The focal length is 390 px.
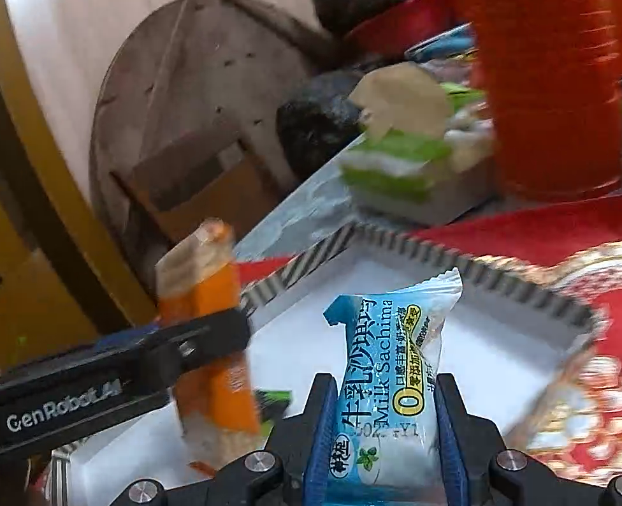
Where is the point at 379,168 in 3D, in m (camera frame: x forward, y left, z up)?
(0.377, -0.066, 0.083)

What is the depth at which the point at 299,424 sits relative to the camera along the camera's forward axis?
0.09 meters

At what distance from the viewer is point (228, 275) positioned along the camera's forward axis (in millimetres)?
166

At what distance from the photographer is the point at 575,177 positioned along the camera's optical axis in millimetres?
252

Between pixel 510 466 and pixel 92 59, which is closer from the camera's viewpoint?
pixel 510 466

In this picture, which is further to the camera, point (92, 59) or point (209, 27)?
point (209, 27)

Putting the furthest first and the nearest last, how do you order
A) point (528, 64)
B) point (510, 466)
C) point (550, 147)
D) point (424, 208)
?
1. point (424, 208)
2. point (550, 147)
3. point (528, 64)
4. point (510, 466)

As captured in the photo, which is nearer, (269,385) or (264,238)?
(269,385)

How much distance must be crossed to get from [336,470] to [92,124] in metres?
0.99

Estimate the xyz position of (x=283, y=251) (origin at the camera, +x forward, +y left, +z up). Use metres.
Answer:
(0.451, 0.032, 0.002)

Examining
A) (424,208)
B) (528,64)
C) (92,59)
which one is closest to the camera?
(528,64)

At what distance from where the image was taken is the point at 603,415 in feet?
0.46

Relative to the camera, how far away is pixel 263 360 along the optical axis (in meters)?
0.28

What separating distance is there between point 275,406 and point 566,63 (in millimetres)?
307

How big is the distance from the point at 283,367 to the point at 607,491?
23.1 centimetres

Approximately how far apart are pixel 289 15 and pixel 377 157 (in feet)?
4.35

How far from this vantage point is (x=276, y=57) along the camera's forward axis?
1310 millimetres

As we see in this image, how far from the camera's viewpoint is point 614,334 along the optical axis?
0.568ft

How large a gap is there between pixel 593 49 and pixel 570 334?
204 millimetres

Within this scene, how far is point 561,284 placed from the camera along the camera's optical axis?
0.22m

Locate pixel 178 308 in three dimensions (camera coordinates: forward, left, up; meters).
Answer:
(0.169, 0.060, -0.024)

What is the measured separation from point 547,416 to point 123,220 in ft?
2.92

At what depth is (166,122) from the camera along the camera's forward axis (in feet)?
3.11
